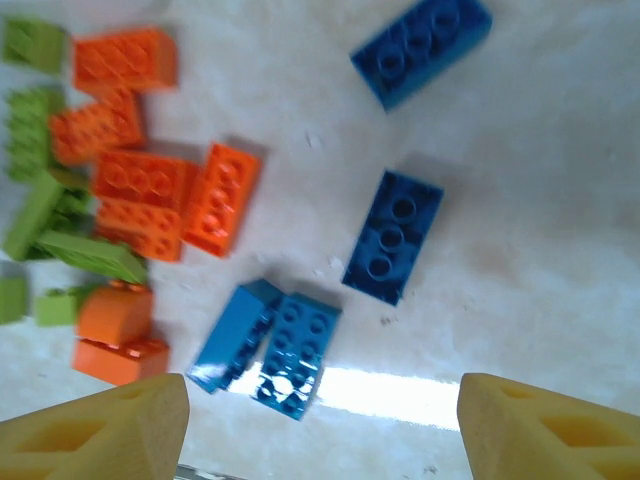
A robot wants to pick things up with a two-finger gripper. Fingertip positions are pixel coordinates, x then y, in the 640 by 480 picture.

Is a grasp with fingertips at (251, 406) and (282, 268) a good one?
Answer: Yes

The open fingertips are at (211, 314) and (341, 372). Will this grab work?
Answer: Yes

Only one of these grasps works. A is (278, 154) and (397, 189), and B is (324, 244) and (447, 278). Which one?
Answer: B

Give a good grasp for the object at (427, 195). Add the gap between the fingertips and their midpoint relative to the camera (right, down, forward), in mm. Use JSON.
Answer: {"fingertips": [[348, 219], [441, 256]], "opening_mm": 54, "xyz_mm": [40, -4, 216]}

